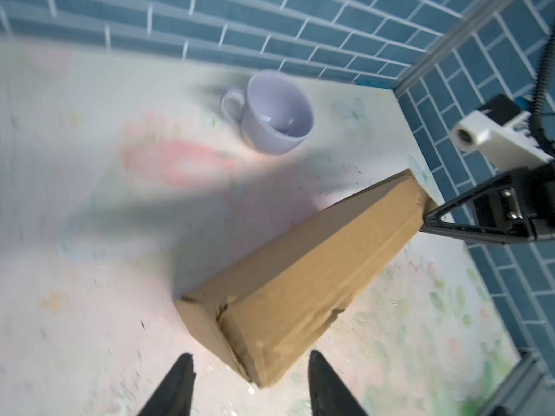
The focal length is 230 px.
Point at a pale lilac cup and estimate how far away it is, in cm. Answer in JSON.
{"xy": [276, 113], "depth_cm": 40.9}
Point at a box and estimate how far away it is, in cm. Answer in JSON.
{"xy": [302, 274], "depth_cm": 17.4}
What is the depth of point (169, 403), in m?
0.067
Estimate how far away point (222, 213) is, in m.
0.345
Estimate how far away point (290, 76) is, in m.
0.512
